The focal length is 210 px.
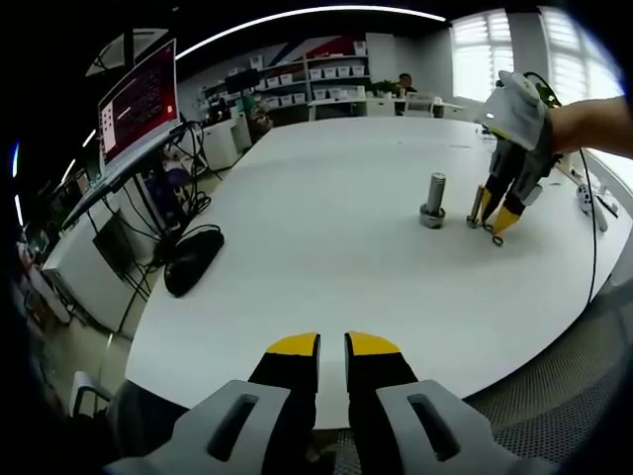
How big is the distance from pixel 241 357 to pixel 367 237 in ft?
0.63

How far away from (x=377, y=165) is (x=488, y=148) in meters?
0.49

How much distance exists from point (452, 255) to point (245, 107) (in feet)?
13.60

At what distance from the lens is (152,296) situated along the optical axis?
214 millimetres

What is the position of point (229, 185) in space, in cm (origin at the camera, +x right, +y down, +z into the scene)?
(-23.3, -13.1, 44.9)

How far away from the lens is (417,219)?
0.27 meters

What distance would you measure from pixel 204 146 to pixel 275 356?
12.704 feet

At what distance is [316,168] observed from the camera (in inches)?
17.12

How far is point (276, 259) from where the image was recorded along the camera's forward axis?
0.792ft

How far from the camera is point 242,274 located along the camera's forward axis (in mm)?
230

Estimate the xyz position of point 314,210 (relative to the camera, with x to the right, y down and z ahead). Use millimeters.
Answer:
(-21, -45, 310)

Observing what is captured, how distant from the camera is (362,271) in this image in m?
0.21

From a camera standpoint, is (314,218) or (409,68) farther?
(409,68)

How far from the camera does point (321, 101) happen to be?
265.6 cm

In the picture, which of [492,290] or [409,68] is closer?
[492,290]

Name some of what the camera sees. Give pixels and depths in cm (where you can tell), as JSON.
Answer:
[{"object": "stand", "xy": [126, 170]}, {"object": "stud", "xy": [433, 198], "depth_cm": 23.1}]

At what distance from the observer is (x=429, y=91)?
10.391 ft

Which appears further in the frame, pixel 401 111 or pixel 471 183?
pixel 401 111
